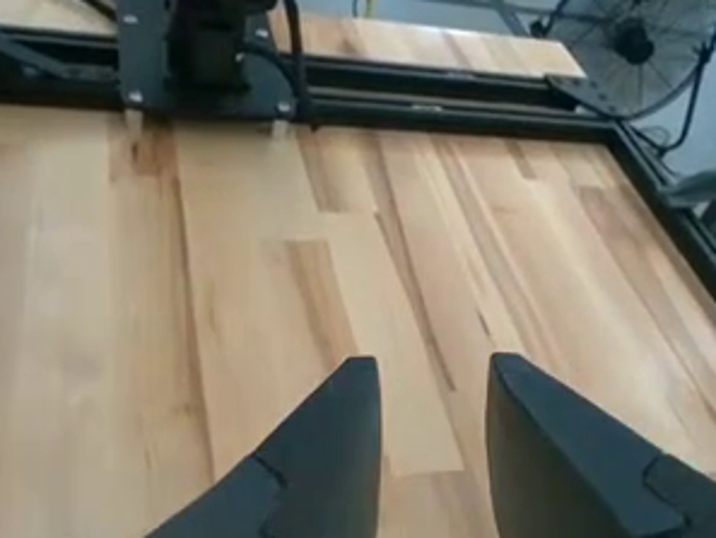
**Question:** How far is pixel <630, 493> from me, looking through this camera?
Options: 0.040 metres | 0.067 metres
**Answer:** 0.067 metres

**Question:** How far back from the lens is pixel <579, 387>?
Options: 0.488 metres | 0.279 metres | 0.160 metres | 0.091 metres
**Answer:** 0.488 metres

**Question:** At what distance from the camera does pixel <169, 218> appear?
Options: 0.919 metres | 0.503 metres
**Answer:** 0.503 metres

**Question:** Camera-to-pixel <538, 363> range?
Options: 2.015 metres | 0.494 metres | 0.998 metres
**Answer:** 0.494 metres

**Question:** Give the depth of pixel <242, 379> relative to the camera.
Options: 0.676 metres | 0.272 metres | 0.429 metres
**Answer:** 0.429 metres

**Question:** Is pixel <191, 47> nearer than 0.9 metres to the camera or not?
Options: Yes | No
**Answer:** Yes

